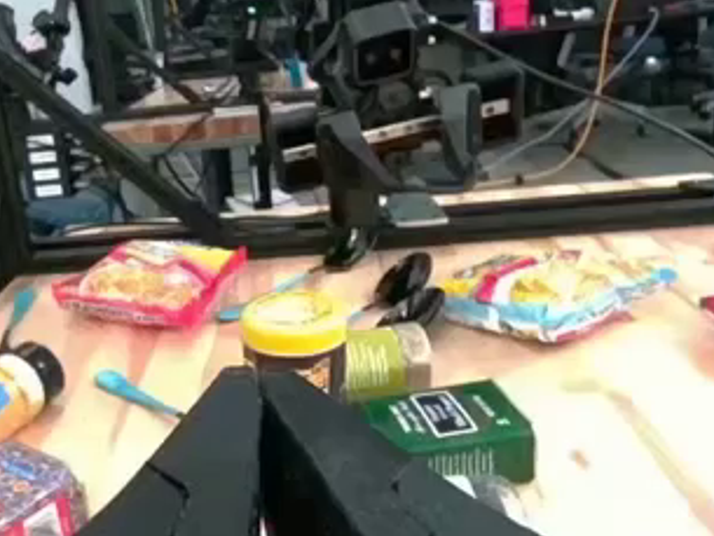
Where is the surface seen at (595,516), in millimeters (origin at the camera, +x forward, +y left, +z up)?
(379, -107, -115)

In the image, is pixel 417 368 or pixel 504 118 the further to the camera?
pixel 504 118

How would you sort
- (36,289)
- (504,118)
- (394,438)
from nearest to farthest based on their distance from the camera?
(394,438)
(504,118)
(36,289)

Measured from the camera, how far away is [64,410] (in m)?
0.468

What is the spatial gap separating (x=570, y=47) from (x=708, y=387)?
14.505 feet

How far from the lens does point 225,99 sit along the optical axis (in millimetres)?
1912

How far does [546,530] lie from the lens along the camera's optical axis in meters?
0.369

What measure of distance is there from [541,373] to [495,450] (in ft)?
0.418

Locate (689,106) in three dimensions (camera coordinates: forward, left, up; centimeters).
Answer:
(512.7, -195.6, 97.5)

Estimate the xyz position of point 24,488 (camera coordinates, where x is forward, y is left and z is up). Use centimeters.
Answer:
(32.2, 14.9, -10.0)

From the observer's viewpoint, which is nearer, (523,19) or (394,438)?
(394,438)

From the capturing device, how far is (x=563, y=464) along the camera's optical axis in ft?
1.368

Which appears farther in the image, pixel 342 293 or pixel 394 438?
pixel 342 293

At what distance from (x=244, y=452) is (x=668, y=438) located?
40.4cm

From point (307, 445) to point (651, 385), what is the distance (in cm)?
44.8

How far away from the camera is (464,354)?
536mm

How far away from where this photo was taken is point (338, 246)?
0.716 m

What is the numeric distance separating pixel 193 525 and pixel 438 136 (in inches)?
21.26

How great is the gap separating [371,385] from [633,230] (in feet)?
1.368

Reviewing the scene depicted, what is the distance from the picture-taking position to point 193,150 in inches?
69.90

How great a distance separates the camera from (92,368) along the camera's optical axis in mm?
525

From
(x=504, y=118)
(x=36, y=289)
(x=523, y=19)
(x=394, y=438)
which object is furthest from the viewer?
(x=523, y=19)

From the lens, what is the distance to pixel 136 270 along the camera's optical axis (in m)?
0.631
